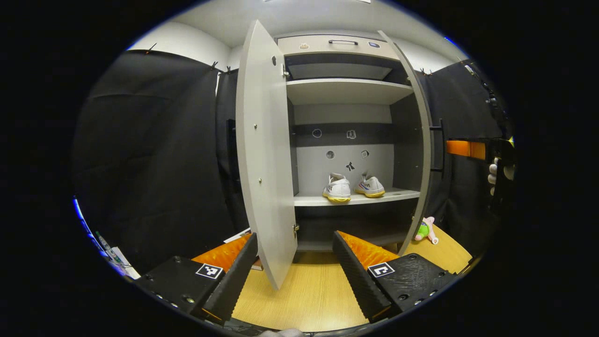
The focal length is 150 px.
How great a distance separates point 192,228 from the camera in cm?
68.2

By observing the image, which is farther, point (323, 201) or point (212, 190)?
point (212, 190)

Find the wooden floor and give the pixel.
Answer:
(309,299)

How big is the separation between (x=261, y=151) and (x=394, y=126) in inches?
26.10

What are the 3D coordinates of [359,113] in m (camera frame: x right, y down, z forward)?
(0.294, -0.311, 0.627)

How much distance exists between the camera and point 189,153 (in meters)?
0.693

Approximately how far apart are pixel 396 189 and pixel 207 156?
3.472 feet

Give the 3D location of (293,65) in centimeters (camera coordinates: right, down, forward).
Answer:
(-2.0, -46.7, 44.4)

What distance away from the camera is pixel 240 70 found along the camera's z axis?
16.3 centimetres

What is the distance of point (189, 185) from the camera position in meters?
0.697

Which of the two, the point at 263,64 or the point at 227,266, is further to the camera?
the point at 263,64

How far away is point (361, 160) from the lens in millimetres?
672

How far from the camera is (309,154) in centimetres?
69.9

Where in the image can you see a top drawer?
(341, 44)

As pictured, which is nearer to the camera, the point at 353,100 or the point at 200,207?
the point at 353,100

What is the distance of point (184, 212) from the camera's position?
654mm

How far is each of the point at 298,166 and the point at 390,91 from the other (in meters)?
0.559

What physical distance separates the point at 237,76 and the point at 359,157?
3.404ft

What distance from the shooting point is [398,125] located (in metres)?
0.540
